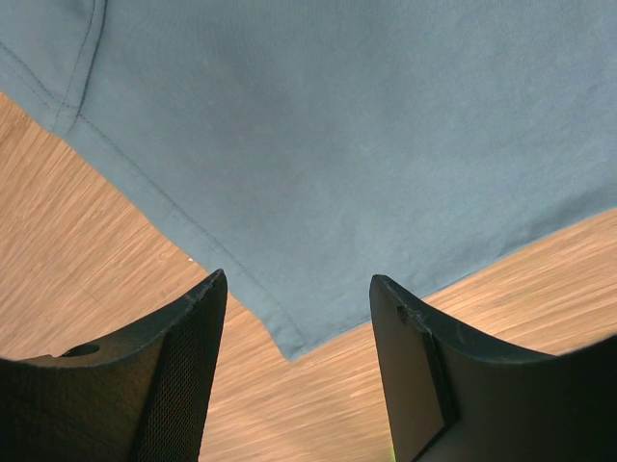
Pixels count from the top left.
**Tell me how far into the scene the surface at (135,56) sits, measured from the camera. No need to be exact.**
~186 mm

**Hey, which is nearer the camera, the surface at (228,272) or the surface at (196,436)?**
the surface at (196,436)

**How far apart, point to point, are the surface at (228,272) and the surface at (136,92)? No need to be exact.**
~124 mm

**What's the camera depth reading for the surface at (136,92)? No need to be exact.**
~197 mm

